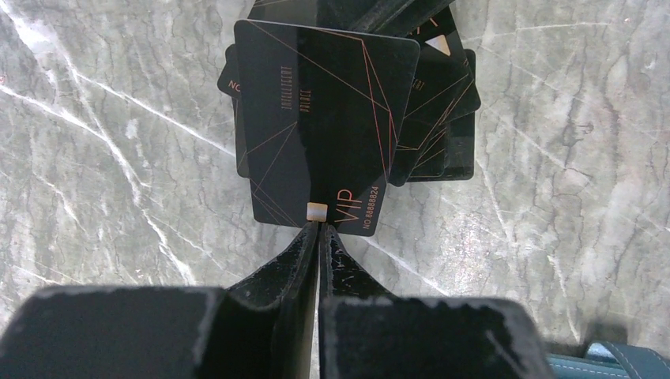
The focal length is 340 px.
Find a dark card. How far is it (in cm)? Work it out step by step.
Pixel: (331, 76)
Endpoints: (244, 119), (397, 138)
Span in pixels = √((397 − 244)² + (138 − 119)²) = 154 px
Actual span ≈ 5.5 cm
Distance from the camera = focal length × actual span ÷ span in pixels = 340 × 5.5 ÷ 154 = 12.1 cm
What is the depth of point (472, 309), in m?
0.032
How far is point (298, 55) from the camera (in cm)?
10.9
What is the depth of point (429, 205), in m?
0.150
